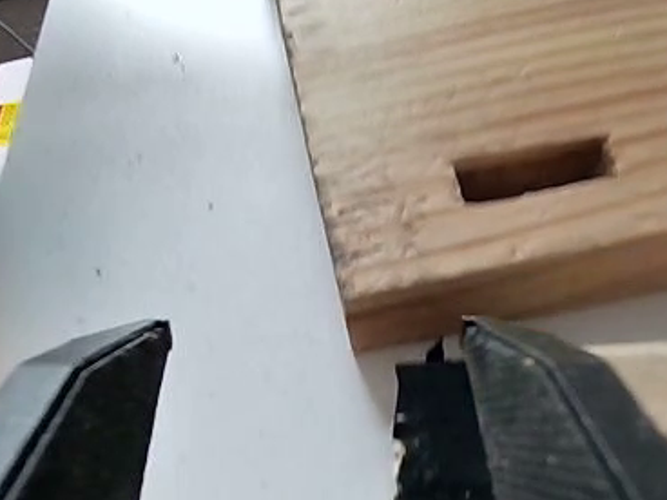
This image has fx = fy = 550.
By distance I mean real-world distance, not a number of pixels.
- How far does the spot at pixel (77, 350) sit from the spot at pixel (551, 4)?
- 152 mm.
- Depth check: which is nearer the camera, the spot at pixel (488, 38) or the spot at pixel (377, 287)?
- The spot at pixel (377, 287).
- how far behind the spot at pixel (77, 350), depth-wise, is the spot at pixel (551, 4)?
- 84 mm.
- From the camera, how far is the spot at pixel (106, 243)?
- 162 mm.
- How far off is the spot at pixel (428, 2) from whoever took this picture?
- 170 mm.
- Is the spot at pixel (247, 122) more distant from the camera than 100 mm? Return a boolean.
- True
